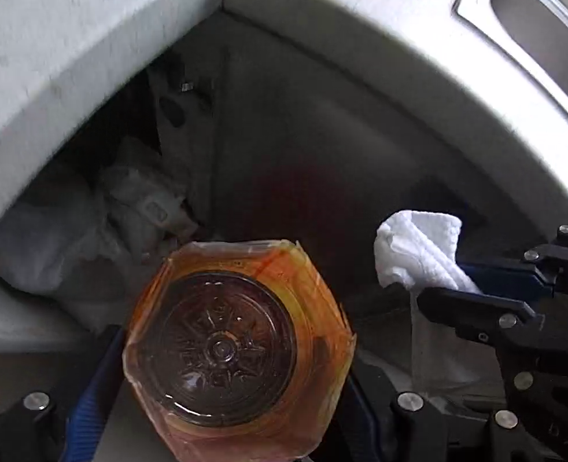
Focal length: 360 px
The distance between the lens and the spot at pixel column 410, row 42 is 188mm.
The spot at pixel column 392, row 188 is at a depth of 339mm.
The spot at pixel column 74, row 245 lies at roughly 440mm from the camera.
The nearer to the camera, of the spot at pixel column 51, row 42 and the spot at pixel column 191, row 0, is the spot at pixel column 51, row 42.
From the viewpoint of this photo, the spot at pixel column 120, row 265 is 706mm away.
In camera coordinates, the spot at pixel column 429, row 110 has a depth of 219mm.
